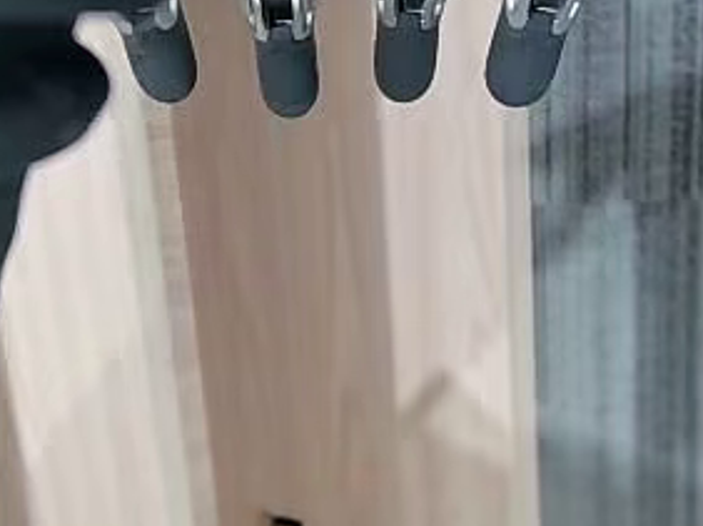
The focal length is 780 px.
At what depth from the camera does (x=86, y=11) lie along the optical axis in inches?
2.16

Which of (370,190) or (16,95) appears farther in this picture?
(370,190)

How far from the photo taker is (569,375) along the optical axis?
28.58 inches

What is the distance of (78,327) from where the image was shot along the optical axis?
364 mm

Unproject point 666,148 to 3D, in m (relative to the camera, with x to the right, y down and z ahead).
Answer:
(0.245, -0.090, 0.660)

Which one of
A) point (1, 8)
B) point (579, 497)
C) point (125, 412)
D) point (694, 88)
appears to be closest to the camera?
point (1, 8)

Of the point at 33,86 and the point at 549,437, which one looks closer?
the point at 33,86

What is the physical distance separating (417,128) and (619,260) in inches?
7.89

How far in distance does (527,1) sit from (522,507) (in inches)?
24.77

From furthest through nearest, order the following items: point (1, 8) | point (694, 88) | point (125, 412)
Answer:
1. point (694, 88)
2. point (125, 412)
3. point (1, 8)

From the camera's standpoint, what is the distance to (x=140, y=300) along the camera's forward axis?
34.1 cm

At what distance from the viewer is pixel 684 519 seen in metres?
0.699

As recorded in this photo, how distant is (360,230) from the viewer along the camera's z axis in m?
0.713

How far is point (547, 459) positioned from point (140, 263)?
522 millimetres

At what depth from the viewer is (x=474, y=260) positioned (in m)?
0.673

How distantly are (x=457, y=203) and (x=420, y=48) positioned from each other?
19.74 inches

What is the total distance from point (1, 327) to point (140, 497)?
119 mm

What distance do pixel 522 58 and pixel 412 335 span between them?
1.795 feet

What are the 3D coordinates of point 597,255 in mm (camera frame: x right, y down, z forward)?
(204, -6, 698)

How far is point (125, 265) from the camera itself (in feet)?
1.119

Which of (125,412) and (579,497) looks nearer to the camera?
(125,412)

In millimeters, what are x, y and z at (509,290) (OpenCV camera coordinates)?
(127, 23, 665)

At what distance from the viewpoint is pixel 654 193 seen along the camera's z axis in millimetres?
669
